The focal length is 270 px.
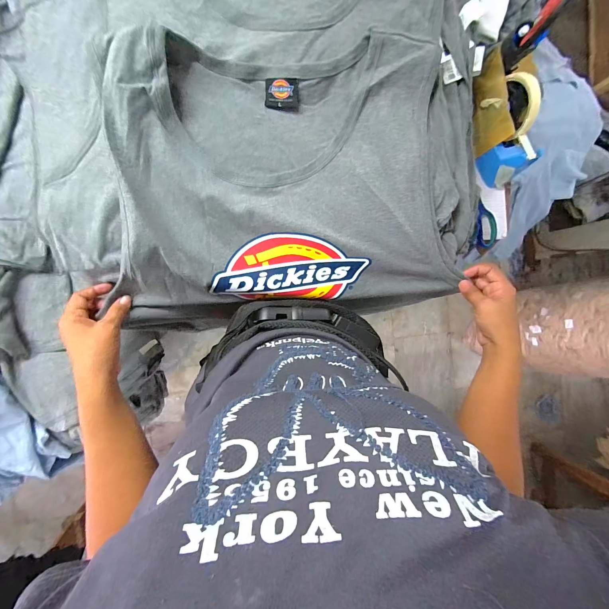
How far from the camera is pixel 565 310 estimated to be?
40.14 inches

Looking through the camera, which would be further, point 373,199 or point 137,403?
point 137,403

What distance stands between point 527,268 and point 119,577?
1.826 m

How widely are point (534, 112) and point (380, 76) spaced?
26.5 centimetres

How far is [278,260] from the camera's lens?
400 millimetres

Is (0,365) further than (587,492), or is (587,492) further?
(587,492)

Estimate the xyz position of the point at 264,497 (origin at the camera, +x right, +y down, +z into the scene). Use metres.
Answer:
(-0.023, 0.110, 0.155)

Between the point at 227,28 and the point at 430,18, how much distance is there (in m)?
0.254

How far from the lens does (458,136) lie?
369 mm

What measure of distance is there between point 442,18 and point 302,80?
0.652 feet

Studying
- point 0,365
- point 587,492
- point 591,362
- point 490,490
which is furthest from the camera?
point 587,492

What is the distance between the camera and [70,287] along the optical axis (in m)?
0.430

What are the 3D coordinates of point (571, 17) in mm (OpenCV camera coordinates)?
(1291, -1385, 1313)

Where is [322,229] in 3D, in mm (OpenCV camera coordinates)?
(25, -104, 377)

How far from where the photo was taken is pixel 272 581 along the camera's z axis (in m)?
0.122

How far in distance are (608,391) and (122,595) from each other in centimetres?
213.8

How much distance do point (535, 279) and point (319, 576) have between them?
179.1 centimetres

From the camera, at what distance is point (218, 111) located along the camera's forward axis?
1.119 feet

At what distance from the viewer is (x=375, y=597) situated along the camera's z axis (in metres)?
0.117

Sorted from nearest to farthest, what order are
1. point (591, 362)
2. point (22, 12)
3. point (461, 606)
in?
point (461, 606)
point (22, 12)
point (591, 362)

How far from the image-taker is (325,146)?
1.168 ft

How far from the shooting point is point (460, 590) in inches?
4.63
